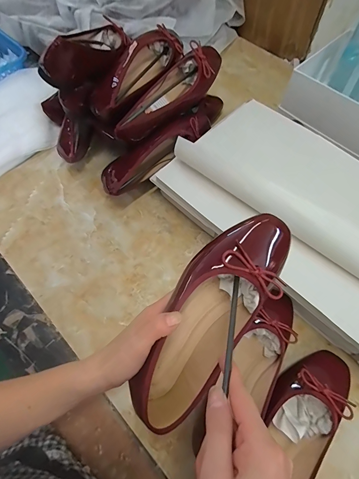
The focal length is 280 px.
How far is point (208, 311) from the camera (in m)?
0.261
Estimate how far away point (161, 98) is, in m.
0.461
